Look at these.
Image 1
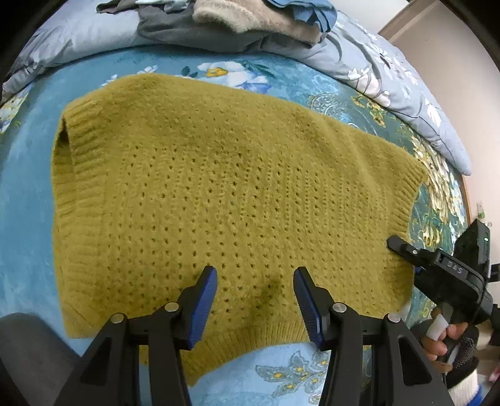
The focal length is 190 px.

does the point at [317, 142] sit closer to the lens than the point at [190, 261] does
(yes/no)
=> no
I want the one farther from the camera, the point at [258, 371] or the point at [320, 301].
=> the point at [258, 371]
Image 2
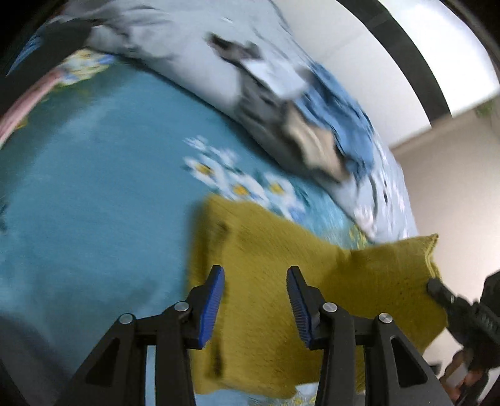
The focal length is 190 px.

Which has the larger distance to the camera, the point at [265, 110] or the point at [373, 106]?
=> the point at [373, 106]
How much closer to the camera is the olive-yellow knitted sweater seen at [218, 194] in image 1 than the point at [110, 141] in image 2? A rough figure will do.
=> 7cm
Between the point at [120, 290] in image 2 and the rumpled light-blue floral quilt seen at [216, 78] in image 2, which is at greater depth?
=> the rumpled light-blue floral quilt seen at [216, 78] in image 2
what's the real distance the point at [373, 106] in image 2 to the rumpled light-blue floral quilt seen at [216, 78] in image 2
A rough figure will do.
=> about 159cm
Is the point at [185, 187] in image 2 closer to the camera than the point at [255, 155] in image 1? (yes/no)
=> no
